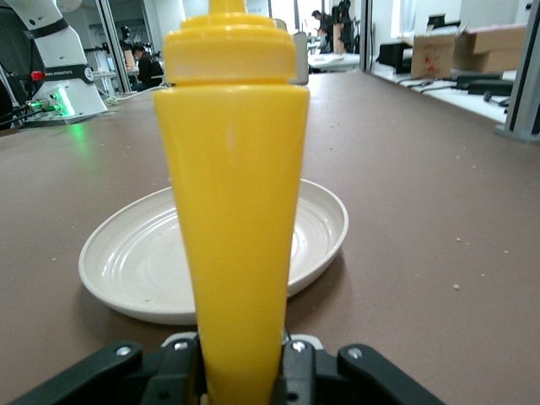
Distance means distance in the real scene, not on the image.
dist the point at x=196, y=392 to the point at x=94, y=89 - 1101 millimetres
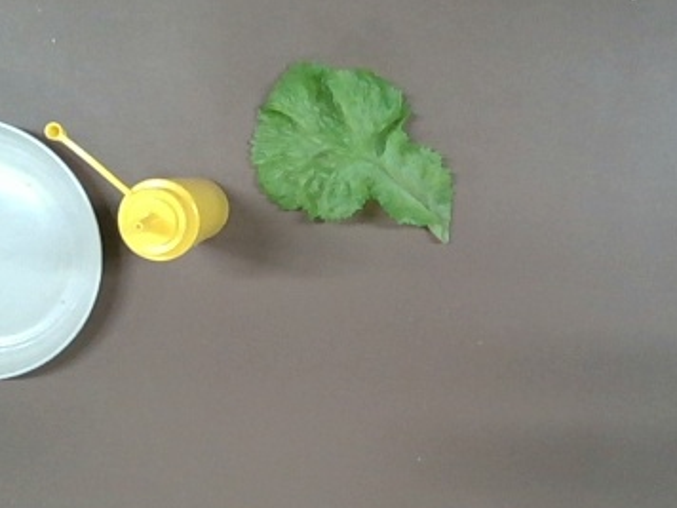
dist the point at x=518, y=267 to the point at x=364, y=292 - 120 millimetres
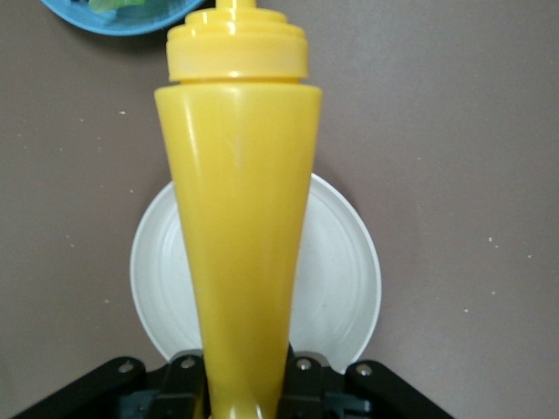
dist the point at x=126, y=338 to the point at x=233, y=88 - 327 millimetres
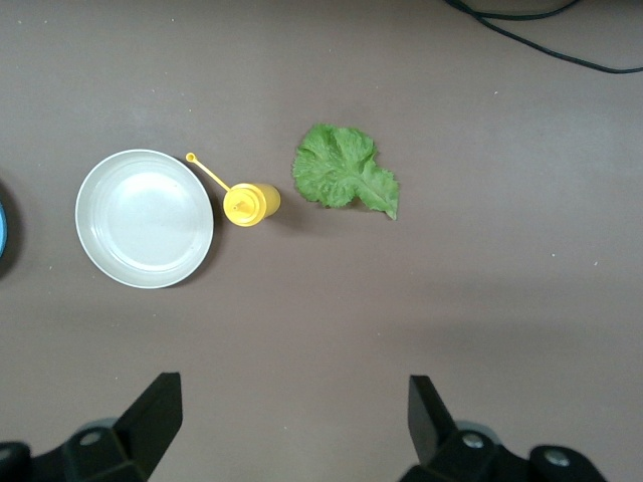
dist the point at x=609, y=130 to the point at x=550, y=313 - 276 millimetres
